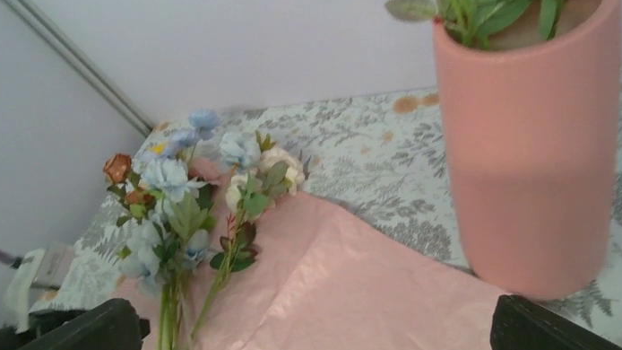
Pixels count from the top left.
In standard pixel coordinates, does the pale blue bloom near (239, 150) have a smaller x-coordinate than the salmon-pink vase?
A) yes
B) no
-> A
Suppose both were swapped for identical balls at the same spots. Which ball would appear tinier, the salmon-pink vase or the pale blue bloom?
A) the pale blue bloom
B) the salmon-pink vase
-> A
To pass between the salmon-pink vase and the pale blue bloom without going around either, which side of the salmon-pink vase should the fingers skim past, left or right?
A) left
B) right
-> A
With two side-by-side cameras at this spot, which would have the bigger pixel offset between views: the salmon-pink vase or the pale blue bloom?
A) the pale blue bloom
B) the salmon-pink vase
-> B
